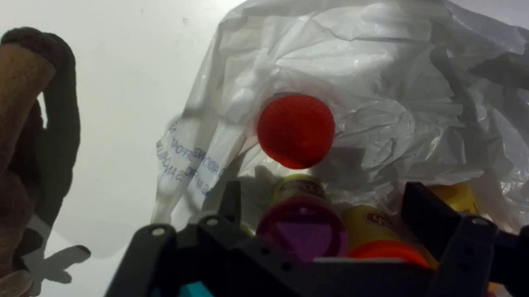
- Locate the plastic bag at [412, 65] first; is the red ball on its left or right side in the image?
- left
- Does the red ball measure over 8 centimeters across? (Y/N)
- N
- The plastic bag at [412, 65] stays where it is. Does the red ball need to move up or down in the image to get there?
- up
